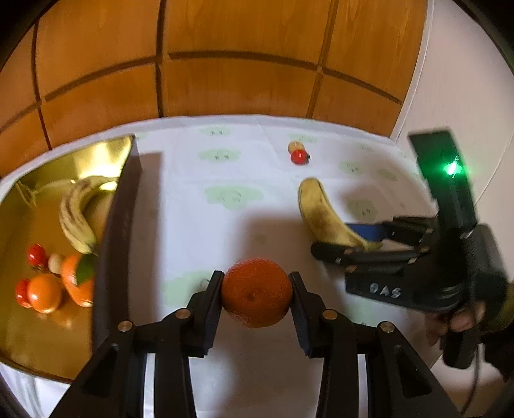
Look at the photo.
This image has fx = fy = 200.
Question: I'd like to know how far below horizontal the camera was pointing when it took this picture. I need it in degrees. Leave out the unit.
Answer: 44

